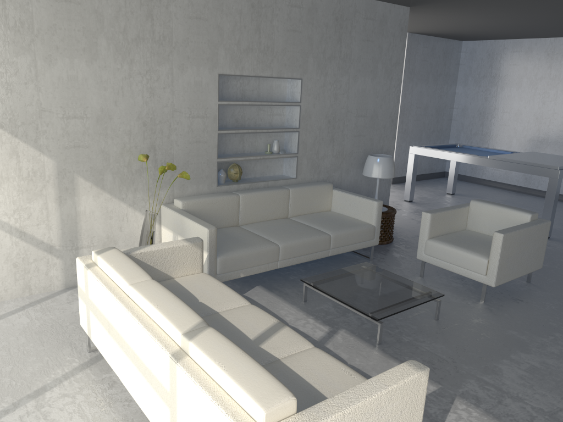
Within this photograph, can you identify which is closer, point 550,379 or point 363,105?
point 550,379

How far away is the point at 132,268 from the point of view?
2.53 metres

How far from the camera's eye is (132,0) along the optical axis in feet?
11.8

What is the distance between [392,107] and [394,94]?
15 cm

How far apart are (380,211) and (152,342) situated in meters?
3.04

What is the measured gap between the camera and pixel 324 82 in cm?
491

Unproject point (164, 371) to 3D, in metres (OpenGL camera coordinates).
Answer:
(-0.47, -0.64, -1.94)

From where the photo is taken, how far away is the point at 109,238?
12.8 ft

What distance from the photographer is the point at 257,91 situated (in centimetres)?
470

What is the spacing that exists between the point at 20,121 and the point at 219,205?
5.29 ft

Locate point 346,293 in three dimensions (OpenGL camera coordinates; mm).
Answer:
(462, -592, -3486)

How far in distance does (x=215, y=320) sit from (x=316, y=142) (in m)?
2.83

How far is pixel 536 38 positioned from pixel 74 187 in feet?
24.4

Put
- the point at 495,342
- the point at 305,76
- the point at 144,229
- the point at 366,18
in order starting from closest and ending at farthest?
1. the point at 495,342
2. the point at 144,229
3. the point at 305,76
4. the point at 366,18

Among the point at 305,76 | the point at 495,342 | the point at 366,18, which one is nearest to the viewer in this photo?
the point at 495,342

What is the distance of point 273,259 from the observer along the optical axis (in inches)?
154

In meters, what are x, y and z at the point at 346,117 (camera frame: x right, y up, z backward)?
(0.69, 0.99, -5.20)

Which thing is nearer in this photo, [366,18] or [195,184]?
[195,184]

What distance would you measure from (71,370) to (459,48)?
330 inches

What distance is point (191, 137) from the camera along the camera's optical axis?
4145 millimetres

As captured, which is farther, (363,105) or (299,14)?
(363,105)

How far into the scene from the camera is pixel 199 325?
1999mm

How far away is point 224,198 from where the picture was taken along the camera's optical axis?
4.21 metres
